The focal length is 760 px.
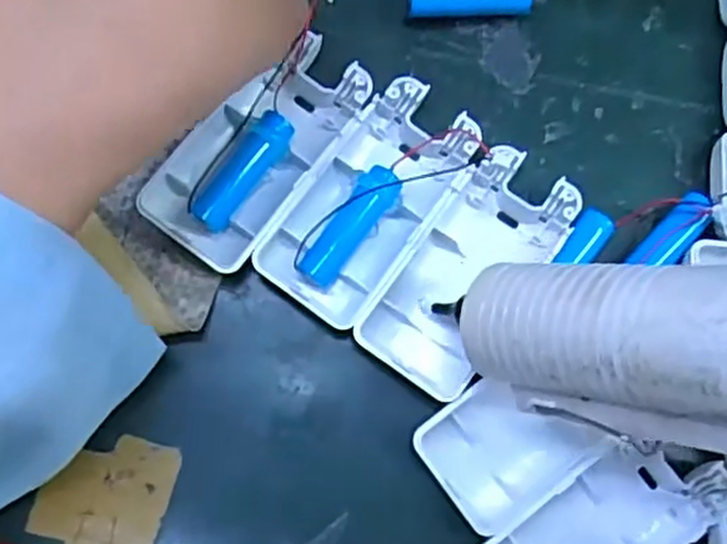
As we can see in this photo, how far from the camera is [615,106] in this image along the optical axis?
305 millimetres

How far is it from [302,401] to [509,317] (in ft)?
0.29

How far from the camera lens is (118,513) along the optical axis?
263 mm

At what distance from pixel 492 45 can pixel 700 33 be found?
3.45 inches

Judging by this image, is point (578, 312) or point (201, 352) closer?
point (578, 312)

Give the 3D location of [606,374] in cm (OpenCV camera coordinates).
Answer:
(6.5, 2.8, 20.4)

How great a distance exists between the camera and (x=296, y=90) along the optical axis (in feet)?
0.97

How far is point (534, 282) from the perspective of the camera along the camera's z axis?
22.5 cm

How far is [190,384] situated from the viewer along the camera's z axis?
27.6cm

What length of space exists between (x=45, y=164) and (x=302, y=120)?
0.413 ft

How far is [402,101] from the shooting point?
0.29 m

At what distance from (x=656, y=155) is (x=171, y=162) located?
18.8 centimetres

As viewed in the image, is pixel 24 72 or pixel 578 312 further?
pixel 578 312

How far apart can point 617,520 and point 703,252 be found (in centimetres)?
10.4

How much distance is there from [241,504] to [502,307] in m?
0.12

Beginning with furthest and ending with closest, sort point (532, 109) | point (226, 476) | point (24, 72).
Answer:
point (532, 109) → point (226, 476) → point (24, 72)

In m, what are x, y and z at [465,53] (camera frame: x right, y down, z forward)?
(0.041, -0.088, 0.306)

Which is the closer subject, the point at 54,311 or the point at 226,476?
the point at 54,311

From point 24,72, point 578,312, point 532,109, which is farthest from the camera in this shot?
point 532,109

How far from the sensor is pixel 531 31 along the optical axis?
30.9cm

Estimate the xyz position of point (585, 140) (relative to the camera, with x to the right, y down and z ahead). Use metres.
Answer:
(0.088, -0.052, 0.302)

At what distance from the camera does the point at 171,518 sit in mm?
266

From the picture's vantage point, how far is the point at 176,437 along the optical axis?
272 millimetres
